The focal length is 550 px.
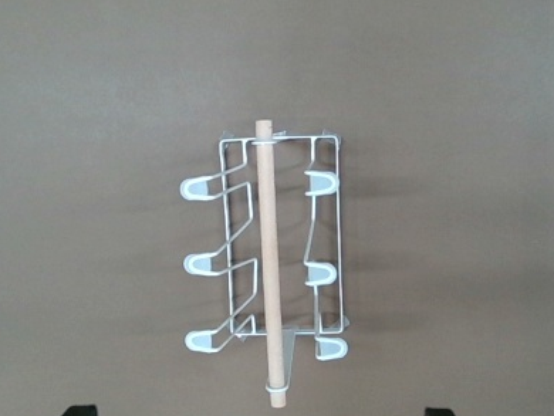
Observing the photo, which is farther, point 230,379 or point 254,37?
point 230,379

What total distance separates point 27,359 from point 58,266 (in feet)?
0.427

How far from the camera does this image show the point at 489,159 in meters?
0.612

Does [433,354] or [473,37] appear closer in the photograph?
[473,37]

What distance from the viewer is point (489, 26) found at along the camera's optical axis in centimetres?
59.6

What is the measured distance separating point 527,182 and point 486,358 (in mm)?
213

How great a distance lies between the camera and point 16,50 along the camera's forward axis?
64.2 cm

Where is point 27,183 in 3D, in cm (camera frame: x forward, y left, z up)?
(65.9, 29.4, 2.8)

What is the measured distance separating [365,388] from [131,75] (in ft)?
1.503

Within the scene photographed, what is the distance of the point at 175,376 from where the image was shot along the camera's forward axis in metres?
0.674

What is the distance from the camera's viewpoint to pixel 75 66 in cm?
63.9

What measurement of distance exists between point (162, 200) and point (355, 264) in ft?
0.778

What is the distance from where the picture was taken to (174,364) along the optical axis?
67.2 cm

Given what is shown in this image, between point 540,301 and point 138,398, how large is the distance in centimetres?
50.0

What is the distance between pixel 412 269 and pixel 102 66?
0.423 metres

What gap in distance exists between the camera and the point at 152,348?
0.671 metres

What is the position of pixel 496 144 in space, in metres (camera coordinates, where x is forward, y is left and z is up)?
(0.609, -0.245, 0.071)

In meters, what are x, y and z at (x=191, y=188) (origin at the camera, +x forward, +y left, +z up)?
(0.483, 0.074, 0.017)

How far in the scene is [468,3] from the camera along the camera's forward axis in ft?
1.951

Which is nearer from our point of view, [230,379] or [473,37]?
[473,37]

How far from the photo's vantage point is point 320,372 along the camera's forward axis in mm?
658
